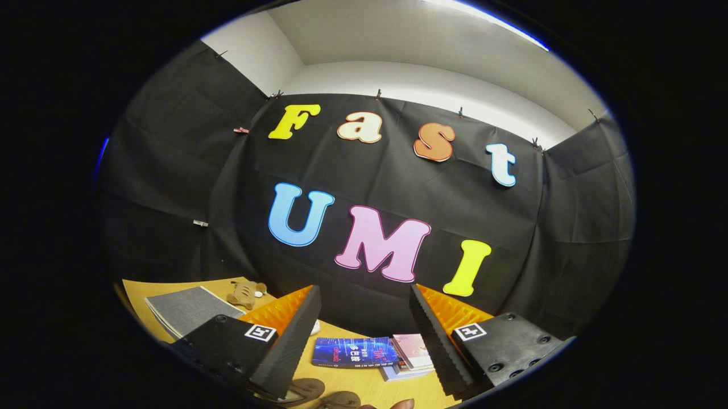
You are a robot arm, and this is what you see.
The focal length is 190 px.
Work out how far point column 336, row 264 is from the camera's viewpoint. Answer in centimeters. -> Somewhere near 79.8 cm.
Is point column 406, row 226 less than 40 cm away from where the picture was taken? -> no
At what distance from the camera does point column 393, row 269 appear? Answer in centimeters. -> 76.3 cm.
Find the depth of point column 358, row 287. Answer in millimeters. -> Estimated at 769 mm.
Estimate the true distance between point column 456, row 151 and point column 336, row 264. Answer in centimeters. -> I'd say 83.4 cm.
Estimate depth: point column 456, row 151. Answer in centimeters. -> 80.1 cm or so.
